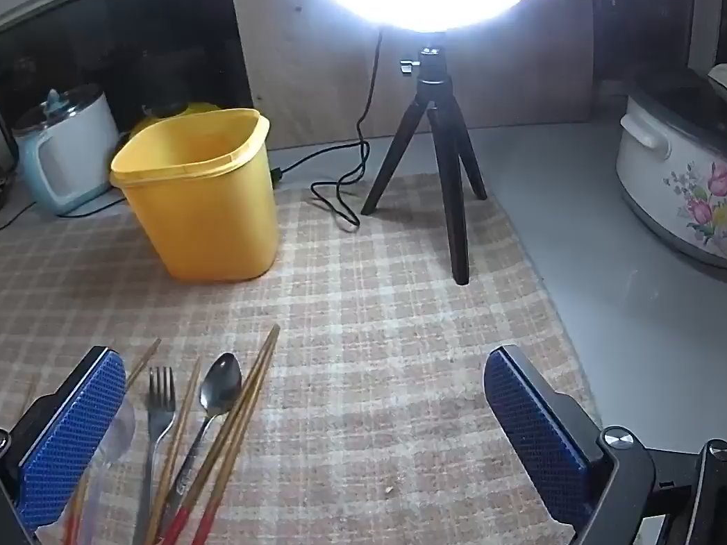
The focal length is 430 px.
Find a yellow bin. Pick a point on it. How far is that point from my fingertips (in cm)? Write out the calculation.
Where the fingertips would meet: at (310, 342), depth ≈ 12.9 cm
Yellow bin: at (192, 175), depth ≈ 33.5 cm
Forward = object depth - fingertip depth = 33.5 - 12.9 = 20.6 cm
Right of the fingertips ≈ -9.3 cm
Down from the fingertips ≈ -7.6 cm
Straight-line distance = √(forward² + right² + down²) = √(20.6² + (-9.3)² + (-7.6)²) = 23.8 cm
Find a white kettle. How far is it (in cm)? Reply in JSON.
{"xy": [69, 137], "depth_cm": 55.8}
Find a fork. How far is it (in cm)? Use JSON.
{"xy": [161, 378], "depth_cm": 33.8}
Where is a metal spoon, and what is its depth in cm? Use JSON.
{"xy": [219, 394], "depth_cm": 31.5}
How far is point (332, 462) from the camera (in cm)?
26.4
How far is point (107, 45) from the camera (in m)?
0.671
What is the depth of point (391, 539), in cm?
21.2
